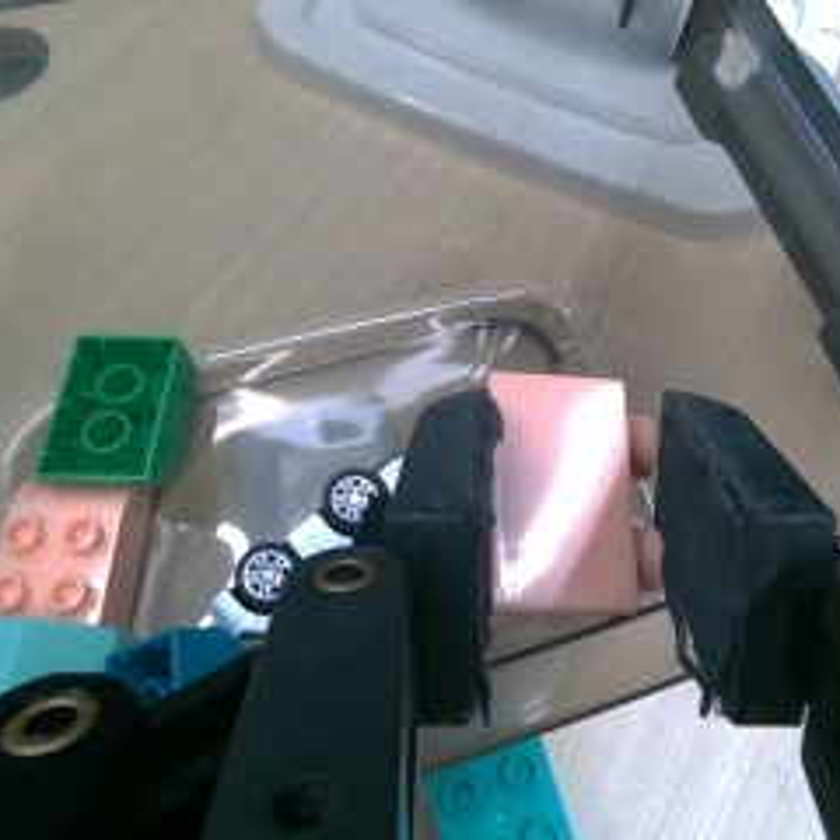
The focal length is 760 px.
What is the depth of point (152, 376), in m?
0.233
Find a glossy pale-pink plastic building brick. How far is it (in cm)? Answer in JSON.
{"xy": [71, 551], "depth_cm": 20.7}
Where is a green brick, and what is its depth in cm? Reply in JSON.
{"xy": [120, 411], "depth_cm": 22.4}
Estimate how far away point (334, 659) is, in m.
0.061
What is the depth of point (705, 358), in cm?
27.5
